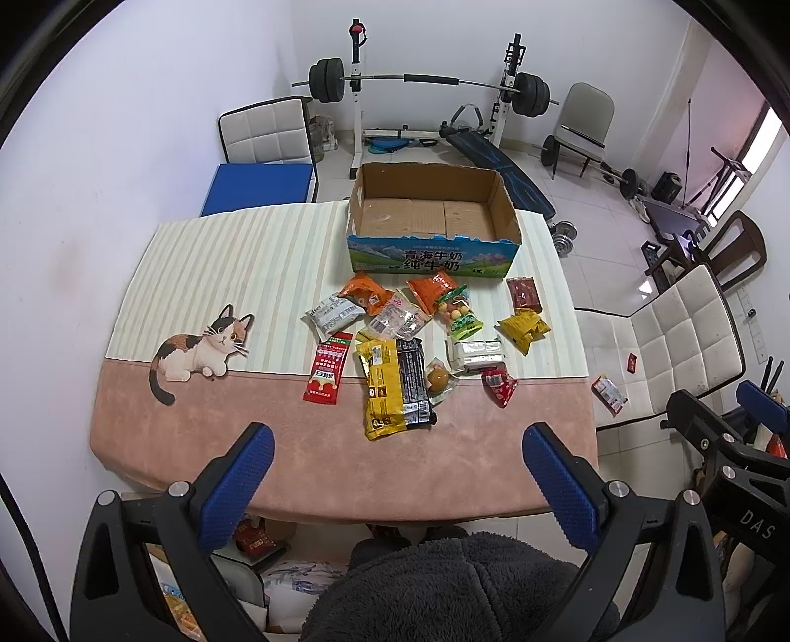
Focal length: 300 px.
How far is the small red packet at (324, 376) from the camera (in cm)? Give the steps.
Actual span ≈ 12.5 cm
Edges: (318, 403), (336, 332)
Apparent span = √((336 − 318)² + (403 − 332)²) = 73 px
Depth = focal length × actual span / apparent span = 300 × 12.5 / 73 = 51.4 cm
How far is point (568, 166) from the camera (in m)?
1.980
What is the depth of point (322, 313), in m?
0.517
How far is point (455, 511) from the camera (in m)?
0.398
